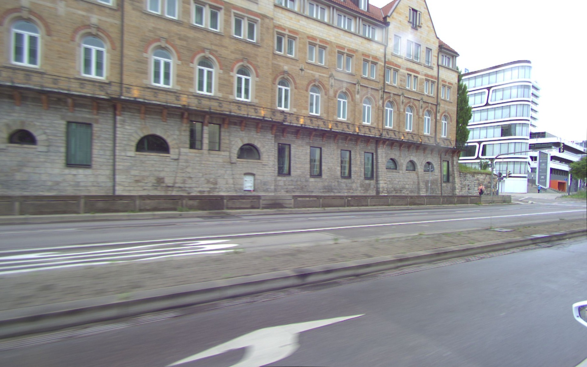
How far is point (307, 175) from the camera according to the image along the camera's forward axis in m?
23.7

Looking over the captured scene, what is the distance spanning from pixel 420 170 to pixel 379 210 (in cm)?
1403

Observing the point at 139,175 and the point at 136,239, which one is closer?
the point at 136,239

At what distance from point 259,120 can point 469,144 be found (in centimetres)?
5973

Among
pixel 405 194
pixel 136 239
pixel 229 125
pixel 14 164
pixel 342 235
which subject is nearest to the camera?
pixel 136 239

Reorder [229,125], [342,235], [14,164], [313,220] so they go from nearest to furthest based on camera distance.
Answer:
[342,235]
[313,220]
[14,164]
[229,125]

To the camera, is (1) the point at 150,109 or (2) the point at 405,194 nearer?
(1) the point at 150,109

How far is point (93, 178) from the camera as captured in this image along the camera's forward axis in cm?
1654

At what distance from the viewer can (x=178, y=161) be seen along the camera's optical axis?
1815 cm

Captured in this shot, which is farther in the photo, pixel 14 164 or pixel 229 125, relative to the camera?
pixel 229 125

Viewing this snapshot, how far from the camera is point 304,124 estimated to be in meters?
23.7

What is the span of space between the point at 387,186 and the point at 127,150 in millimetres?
21539

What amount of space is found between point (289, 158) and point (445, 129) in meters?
20.6

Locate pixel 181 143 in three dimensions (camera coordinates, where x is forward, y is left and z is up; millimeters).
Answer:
(18287, 6940, 2449)

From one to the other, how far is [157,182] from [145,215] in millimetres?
4213

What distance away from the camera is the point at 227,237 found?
8.59 metres

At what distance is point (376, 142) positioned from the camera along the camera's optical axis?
1081 inches

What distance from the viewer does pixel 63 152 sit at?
52.1ft

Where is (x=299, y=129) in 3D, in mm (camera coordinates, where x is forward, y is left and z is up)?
(23190, -271, 4166)

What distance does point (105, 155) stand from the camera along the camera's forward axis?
16.8 metres

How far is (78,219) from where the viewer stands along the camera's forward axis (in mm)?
12725

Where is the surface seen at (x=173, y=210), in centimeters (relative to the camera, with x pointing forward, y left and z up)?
(1489, 607, -117)

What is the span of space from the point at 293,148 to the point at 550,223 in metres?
15.9
